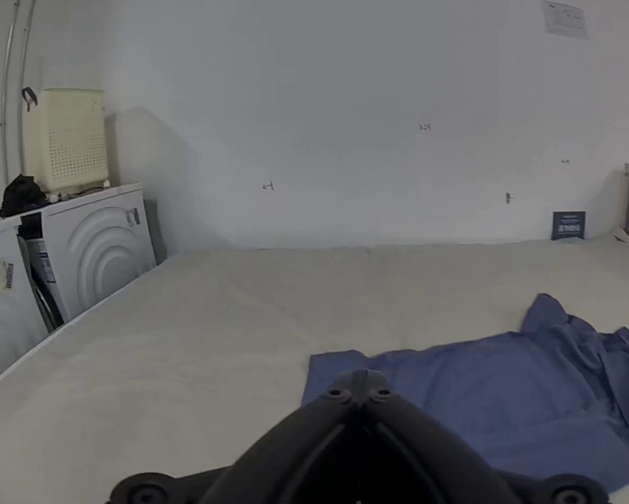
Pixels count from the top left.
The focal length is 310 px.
Operator: Say how far the spot at [96, 139] is from the spot at [499, 425].
[A] 175.5 cm
[B] 91.5 cm
[C] 47.7 cm
[D] 336.7 cm
Robot: A
Operator: Which is nearest the camera out of the spot at [96, 139] and the spot at [598, 215]?
[A] the spot at [96, 139]
[B] the spot at [598, 215]
Robot: B
Operator: What's the z-distance of the spot at [511, 283] from the camera?
[A] 35.7 cm
[B] 71.0 cm
Robot: B
Operator: Could you estimate how far the spot at [128, 181] is from the camera?
[A] 215.8 cm
[B] 324.8 cm
[C] 143.4 cm
Robot: C
Operator: What distance is there between the spot at [261, 497] and the spot at [598, 215]?
[A] 154.3 cm
[B] 329.2 cm
[C] 702.3 cm
Robot: A
Operator: Depth estimate for the spot at [261, 497], please.
[A] 1.0 cm
[B] 4.9 cm
[C] 2.2 cm
Robot: B
Operator: Which sits closer to the camera, the spot at [499, 425] or the spot at [314, 128], in this frame?
[A] the spot at [314, 128]
[B] the spot at [499, 425]
Robot: B
